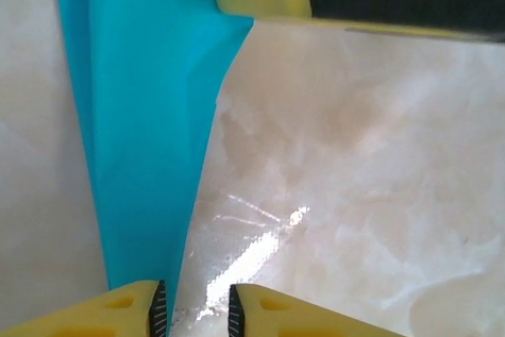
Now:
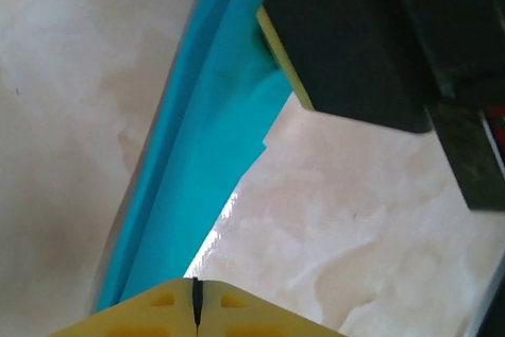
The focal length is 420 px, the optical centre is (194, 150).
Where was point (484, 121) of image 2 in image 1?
moved
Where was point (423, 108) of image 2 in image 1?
moved
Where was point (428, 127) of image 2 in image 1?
moved
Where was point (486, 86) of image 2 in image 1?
moved
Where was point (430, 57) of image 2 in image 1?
moved
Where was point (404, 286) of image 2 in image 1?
out of view
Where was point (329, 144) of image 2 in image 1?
[445, 156]
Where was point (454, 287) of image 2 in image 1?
out of view
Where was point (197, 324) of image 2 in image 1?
on the gripper
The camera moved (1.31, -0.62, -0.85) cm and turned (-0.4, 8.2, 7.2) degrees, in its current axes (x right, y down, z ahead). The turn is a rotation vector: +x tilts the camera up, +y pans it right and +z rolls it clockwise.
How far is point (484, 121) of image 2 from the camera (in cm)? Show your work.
Same point in image 1: it moved, so can't triangulate
Estimated depth ~ 6.8 cm
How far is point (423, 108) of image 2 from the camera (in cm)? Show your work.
Same point in image 1: it moved, so can't triangulate
Estimated depth ~ 10.0 cm
